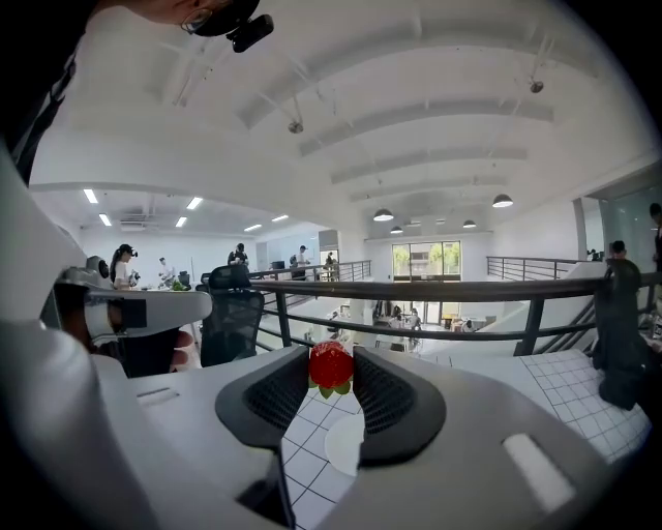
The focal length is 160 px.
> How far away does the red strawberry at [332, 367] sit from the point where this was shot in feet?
0.3
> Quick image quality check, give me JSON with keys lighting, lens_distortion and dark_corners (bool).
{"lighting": "bright indoor", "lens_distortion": "strong fisheye", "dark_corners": true}
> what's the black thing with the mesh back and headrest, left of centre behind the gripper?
It's a black mesh-backed office chair.
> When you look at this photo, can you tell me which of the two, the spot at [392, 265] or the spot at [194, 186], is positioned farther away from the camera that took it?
spot at [392, 265]
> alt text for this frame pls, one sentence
Wide-angle view of a gripper holding a strawberry in a bright white open-plan space with dark railings and people in the background.
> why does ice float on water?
Water expands as it freezes, so ice is less dense than liquid water and floats.
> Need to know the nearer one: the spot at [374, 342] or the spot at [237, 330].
spot at [237, 330]
